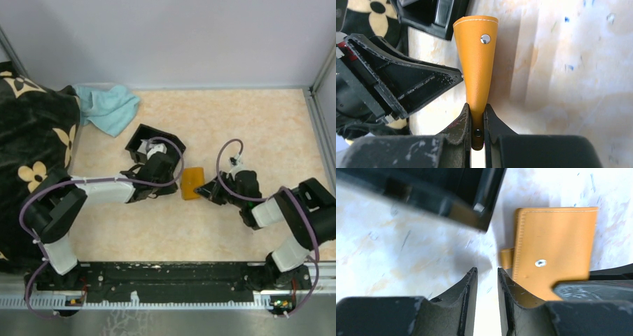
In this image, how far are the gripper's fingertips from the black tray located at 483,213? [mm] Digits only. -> 61
